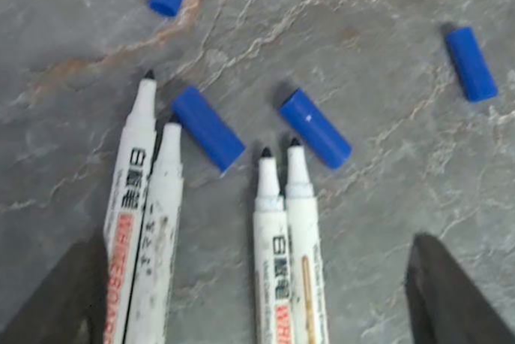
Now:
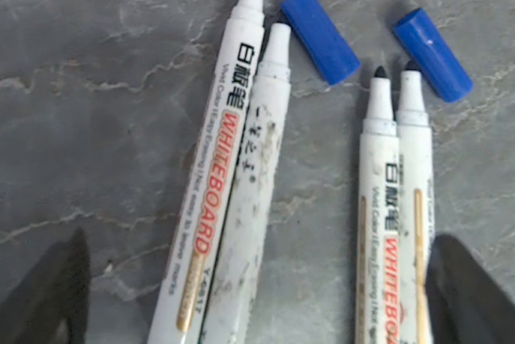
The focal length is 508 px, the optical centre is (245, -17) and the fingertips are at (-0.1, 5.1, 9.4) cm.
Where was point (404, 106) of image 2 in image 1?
[290, 180]
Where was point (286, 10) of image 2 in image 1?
[177, 110]
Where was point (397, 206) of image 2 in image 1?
[287, 276]
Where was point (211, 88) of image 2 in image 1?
[109, 193]
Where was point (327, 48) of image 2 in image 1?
[214, 139]
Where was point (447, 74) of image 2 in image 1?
[328, 144]
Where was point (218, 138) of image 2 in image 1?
[116, 239]
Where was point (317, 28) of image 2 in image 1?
[205, 123]
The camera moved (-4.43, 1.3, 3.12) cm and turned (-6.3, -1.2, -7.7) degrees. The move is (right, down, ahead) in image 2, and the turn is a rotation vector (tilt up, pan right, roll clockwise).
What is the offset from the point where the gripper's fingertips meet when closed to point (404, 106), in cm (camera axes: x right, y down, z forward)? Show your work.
In image 1: (290, 180)
Lens distortion: small
Corrected for the turn = (290, 180) rotated by (6.3, 1.2, 7.7) degrees = (277, 123)
Disparity in x = 277 − 404 = -127 px
Pixels from centre = 277 − 245 = 32 px
Depth = (focal length × move right − pixels from centre × move ahead) / disparity = (508 × (-4.43) − 32 × 3.12) / (-127) = (-2250.44 − 99.84) / (-127) = -2350.28 / (-127) = 18.5 cm
Right of the camera ≈ 5.8 cm
Down from the camera ≈ 4.2 cm
From the fingertips = (right, down, depth) − fingertips = (5.8, 4.2, 18.5) − (-0.1, 5.1, 9.4) = (5.9, -0.9, 9.1) cm
Between the fingers? no
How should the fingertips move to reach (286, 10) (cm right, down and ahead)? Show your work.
In image 1: (177, 110)
Lens distortion: small
Corrected for the turn = (177, 110) rotated by (6.3, 1.2, 7.7) degrees = (177, 43)
Disparity in x = 177 − 286 = -109 px
Pixels from centre = 177 − 245 = -68 px
Depth = (focal length × move right − pixels from centre × move ahead) / disparity = (508 × (-4.43) − (-68) × 3.12) / (-109) = (-2250.44 − (-212.16)) / (-109) = -2038.28 / (-109) = 18.7 cm
Right of the camera = (x − centre x) × depth / focal length = (286 − 245) × 18.7 / 508 = 1.5 cm
Down from the camera = (y − centre y) × depth / focal length = (10 − (-17)) × 18.7 / 508 = 1.0 cm
From the fingertips = (right, down, depth) − fingertips = (1.5, 1.0, 18.7) − (-0.1, 5.1, 9.4) = (1.6, -4.1, 9.3) cm
Between the fingers? no
